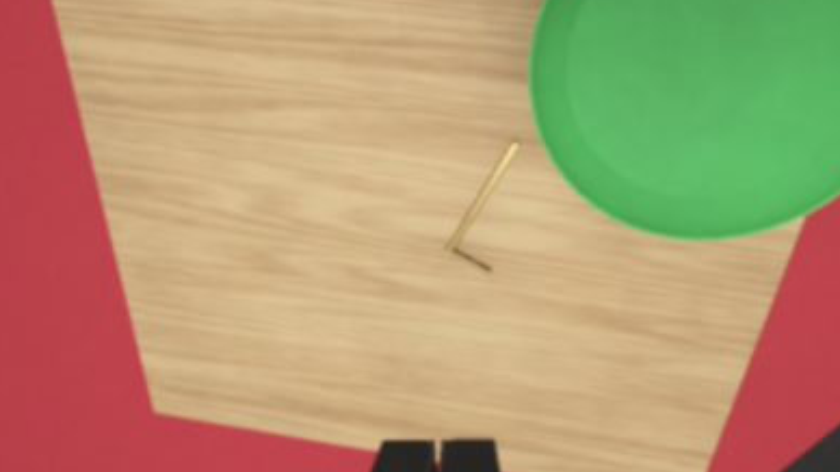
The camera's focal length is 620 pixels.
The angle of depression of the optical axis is 57°.
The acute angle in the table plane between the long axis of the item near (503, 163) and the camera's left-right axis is 64°.
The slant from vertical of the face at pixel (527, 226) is 90°.
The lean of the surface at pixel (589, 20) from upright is 89°.
